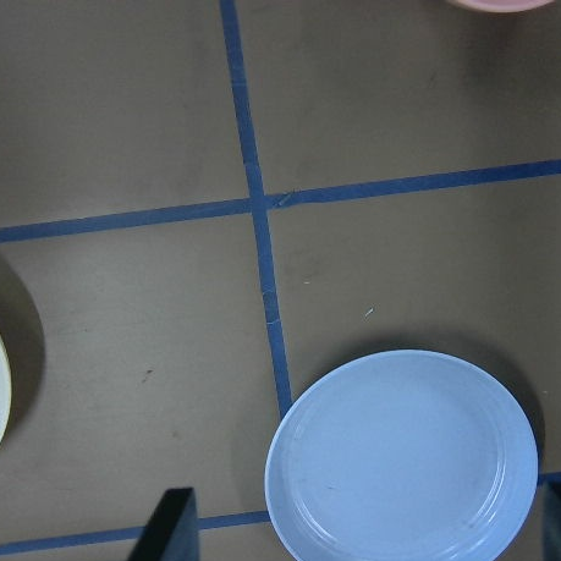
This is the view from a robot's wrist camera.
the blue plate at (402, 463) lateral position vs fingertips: right 1.9 inches
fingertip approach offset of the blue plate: 10.5 inches
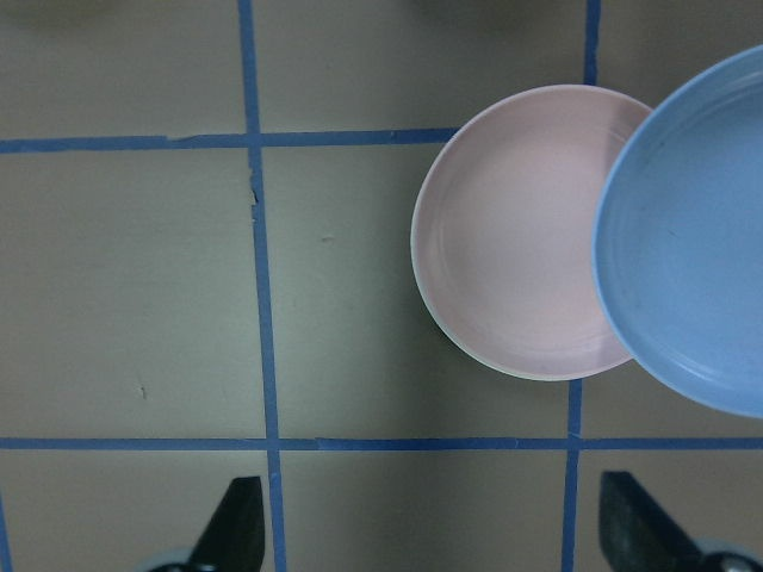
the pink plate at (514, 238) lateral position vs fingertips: right 3.3 inches
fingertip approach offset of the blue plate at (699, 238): 8.1 inches
